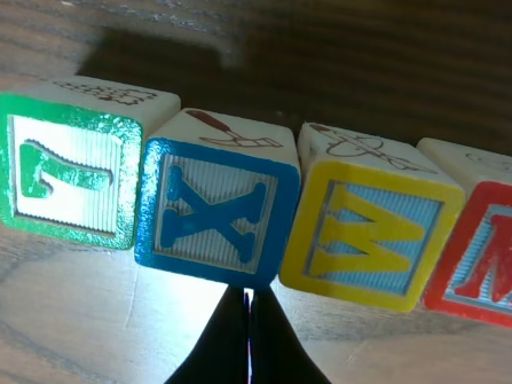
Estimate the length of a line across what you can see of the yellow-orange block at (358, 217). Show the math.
Real span ≈ 2.9 cm
Endpoints: (300, 205), (447, 237)
Span in the image = √((447 - 300)² + (237 - 205)²) = 150 px
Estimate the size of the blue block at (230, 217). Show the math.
Real span ≈ 2.9 cm
Endpoints: (140, 198), (289, 230)
Span in the image = √((289 - 140)² + (230 - 198)²) = 152 px
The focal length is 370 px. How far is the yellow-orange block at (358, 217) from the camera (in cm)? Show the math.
Depth = focal length · real span / span in the image = 370 · 2.9 / 150 = 7.2 cm
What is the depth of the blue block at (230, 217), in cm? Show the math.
Depth = focal length · real span / span in the image = 370 · 2.9 / 152 = 7.1 cm
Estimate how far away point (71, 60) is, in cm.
9.7
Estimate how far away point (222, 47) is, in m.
0.092
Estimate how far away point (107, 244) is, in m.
0.077
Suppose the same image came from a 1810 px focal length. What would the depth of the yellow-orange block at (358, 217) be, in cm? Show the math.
Depth = focal length · real span / span in the image = 1810 · 2.9 / 150 = 35.0 cm
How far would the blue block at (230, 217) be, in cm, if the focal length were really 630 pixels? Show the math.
Depth = focal length · real span / span in the image = 630 · 2.9 / 152 = 12.0 cm
